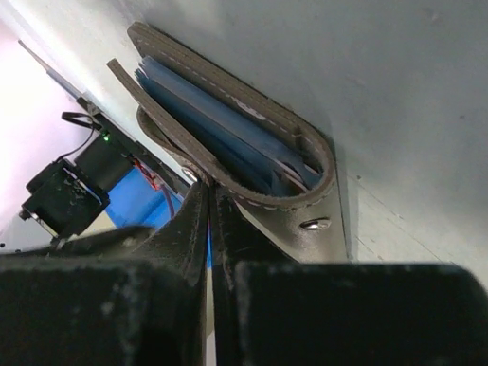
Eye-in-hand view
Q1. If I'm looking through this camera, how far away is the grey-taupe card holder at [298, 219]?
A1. 0.093m.

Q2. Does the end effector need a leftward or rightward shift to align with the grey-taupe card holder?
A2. Right.

